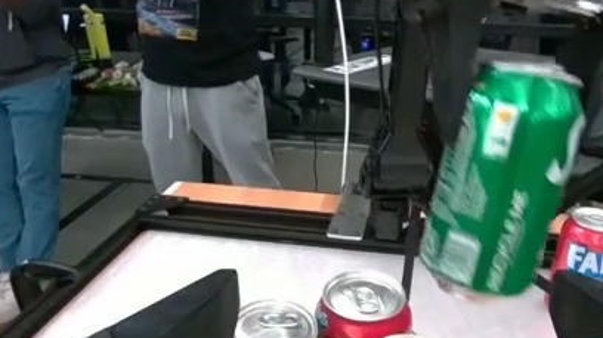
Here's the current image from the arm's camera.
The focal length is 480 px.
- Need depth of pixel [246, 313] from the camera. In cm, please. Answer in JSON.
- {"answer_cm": 28.7}
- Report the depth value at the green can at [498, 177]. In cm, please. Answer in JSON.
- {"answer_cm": 22.7}
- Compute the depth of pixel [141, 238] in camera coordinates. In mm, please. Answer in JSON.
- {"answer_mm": 704}
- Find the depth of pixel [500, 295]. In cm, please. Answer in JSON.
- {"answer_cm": 23.9}
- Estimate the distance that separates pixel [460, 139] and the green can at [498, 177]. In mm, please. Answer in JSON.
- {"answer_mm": 29}
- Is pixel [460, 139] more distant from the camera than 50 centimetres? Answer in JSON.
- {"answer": false}
